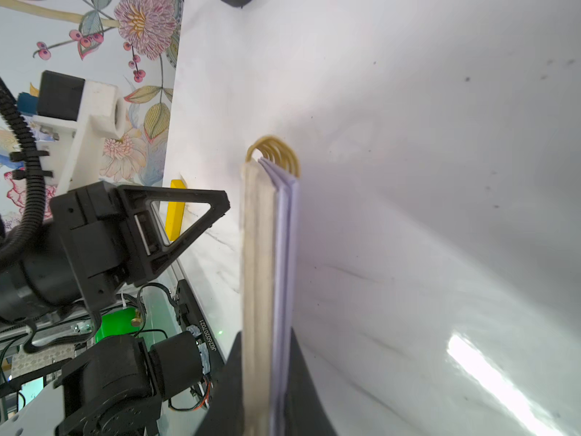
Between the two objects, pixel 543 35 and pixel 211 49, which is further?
pixel 211 49

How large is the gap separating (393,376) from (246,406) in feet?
0.354

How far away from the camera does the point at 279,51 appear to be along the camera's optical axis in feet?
0.614

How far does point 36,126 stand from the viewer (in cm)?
13.3

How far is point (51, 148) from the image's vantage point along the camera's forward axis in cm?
13.4

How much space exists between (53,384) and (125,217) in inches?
8.76

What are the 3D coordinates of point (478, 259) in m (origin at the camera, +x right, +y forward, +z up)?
(0.079, 0.116, -0.016)

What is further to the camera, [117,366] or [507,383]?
[117,366]

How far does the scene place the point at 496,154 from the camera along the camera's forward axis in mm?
108

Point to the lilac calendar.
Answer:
[270, 245]

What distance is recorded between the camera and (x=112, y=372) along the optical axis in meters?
0.230

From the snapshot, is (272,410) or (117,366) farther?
(117,366)

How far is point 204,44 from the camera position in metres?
0.266

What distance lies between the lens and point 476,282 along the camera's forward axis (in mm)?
117

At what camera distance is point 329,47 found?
6.15 inches

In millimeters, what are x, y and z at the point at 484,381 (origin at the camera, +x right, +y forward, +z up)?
(83, 120, -66)

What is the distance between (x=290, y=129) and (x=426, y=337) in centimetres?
14.6

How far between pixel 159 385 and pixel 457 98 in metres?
0.350
